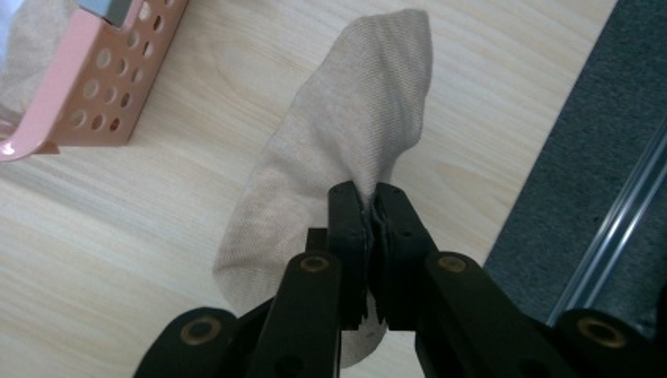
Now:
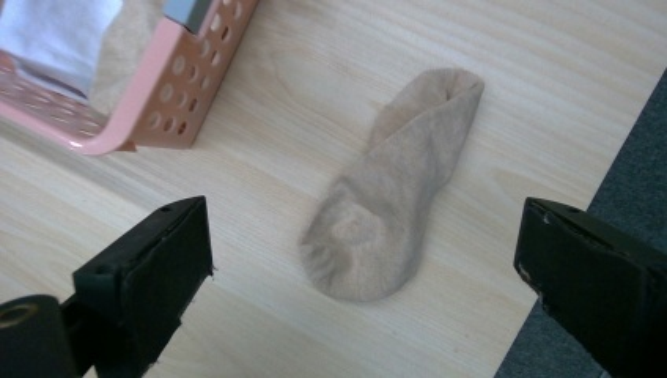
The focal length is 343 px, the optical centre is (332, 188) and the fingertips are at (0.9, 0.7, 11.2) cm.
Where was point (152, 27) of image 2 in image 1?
[68, 14]
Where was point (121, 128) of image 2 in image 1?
[39, 128]
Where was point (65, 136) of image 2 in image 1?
out of view
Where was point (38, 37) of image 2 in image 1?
out of view
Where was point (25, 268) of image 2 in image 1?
out of view
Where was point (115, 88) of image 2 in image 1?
[29, 83]
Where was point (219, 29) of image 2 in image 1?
[149, 18]
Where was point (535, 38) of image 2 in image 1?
[471, 35]
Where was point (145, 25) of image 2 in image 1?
[61, 12]
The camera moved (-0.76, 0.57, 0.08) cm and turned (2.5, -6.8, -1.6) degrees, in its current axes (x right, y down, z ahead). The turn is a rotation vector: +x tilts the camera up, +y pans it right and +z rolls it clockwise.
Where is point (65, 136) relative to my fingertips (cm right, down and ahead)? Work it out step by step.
Same point in image 1: out of view, so can't triangulate
Depth by eye ≈ 14.2 cm
Right of the camera ≈ -11.2 cm
Down from the camera ≈ -2.2 cm
Offset = (right, down, depth) - fingertips = (-11.2, -2.2, 14.2) - (0.9, 0.7, 11.2) = (-12.1, -2.9, 3.0) cm
Is that point where the fingertips would close? no
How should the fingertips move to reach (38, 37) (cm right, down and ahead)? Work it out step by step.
Same point in image 1: out of view, so can't triangulate
Depth by eye ≈ 19.3 cm
Right of the camera ≈ -16.7 cm
Down from the camera ≈ -8.6 cm
Offset = (right, down, depth) - fingertips = (-16.7, -8.6, 19.3) - (0.9, 0.7, 11.2) = (-17.6, -9.3, 8.1) cm
Is that point where the fingertips would close? no
